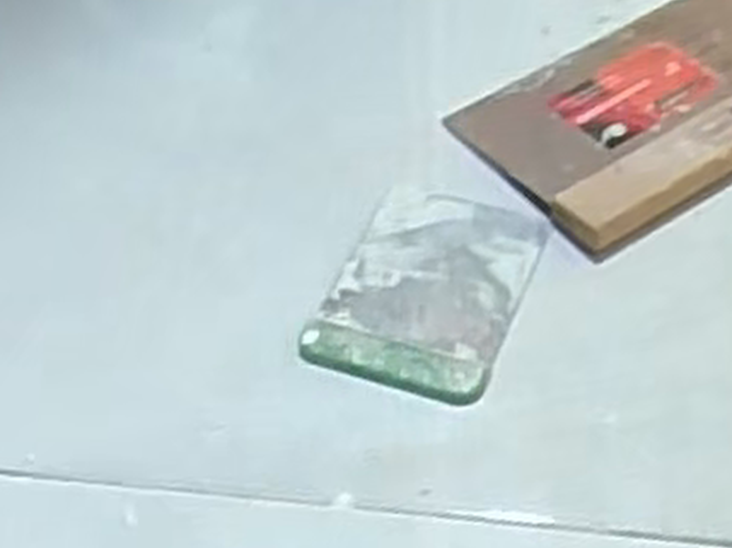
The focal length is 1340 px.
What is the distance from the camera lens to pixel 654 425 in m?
0.532

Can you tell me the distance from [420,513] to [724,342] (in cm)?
14.8

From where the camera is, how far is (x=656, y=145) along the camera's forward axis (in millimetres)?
614

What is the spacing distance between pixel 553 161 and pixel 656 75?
0.080 metres

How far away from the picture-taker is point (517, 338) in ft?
1.839

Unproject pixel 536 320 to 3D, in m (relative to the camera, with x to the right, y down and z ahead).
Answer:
(0.073, 0.020, 0.567)

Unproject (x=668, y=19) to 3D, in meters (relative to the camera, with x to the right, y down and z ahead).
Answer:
(0.155, -0.131, 0.686)

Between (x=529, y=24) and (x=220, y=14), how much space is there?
0.569ft

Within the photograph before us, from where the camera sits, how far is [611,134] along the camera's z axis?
0.631 m

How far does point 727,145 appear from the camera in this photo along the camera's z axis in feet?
2.009

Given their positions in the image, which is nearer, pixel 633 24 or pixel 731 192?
pixel 731 192

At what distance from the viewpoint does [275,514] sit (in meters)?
0.518

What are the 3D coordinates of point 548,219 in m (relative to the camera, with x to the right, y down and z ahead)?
(0.083, -0.025, 0.606)

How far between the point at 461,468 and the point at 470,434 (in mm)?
16

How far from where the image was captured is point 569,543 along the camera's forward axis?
49.9 centimetres

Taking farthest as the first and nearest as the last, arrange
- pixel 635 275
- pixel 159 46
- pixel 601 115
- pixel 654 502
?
pixel 159 46, pixel 601 115, pixel 635 275, pixel 654 502

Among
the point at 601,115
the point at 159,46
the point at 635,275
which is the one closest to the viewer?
the point at 635,275

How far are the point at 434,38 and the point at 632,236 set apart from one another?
0.173m

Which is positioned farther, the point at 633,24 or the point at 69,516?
the point at 633,24

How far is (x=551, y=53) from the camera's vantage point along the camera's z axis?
68.8 centimetres

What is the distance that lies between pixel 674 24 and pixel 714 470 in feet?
0.866

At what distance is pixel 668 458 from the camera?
520mm

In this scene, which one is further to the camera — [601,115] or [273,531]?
[601,115]
